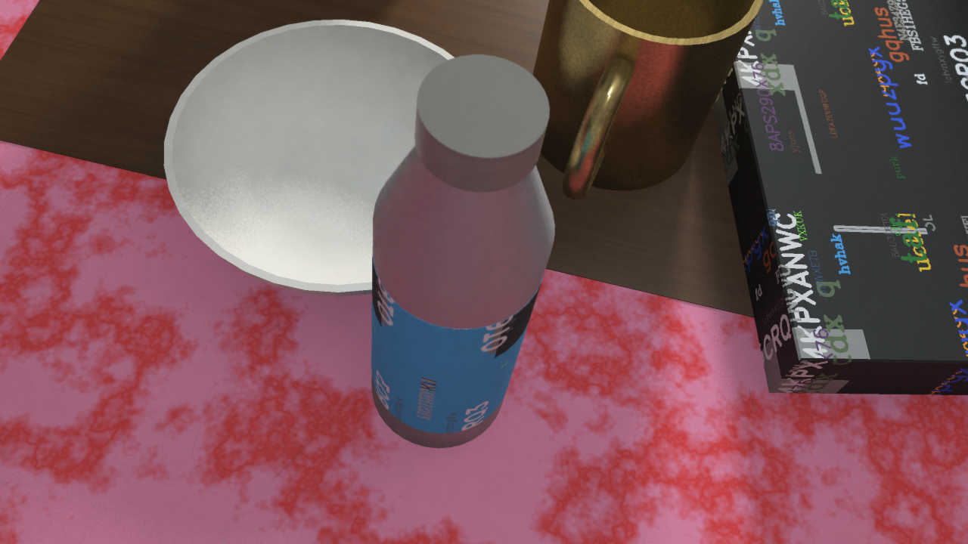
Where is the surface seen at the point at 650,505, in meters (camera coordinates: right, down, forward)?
(0.059, 0.083, 0.332)

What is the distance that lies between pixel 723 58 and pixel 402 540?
0.671 ft

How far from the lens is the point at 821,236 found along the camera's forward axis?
36.1 cm

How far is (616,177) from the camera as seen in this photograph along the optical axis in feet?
1.284

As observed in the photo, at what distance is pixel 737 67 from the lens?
401 mm

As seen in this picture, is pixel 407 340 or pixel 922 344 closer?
pixel 407 340

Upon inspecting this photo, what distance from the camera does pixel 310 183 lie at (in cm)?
38.0

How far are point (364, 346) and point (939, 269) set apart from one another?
0.221 meters

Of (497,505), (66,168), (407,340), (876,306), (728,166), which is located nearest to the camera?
(407,340)

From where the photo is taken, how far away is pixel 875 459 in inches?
13.78

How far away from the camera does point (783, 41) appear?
1.353 feet

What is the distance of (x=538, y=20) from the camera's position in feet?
1.462

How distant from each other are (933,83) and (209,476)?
0.338 metres

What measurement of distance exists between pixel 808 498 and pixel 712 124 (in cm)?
17.1

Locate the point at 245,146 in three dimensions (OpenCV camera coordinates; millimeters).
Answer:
(-96, -51, 381)

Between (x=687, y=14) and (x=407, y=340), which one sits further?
(x=687, y=14)

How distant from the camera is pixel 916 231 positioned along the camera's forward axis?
0.367m

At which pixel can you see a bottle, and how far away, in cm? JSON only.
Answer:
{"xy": [459, 251], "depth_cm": 23.0}

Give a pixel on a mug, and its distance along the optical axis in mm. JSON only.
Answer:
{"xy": [649, 78], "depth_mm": 340}
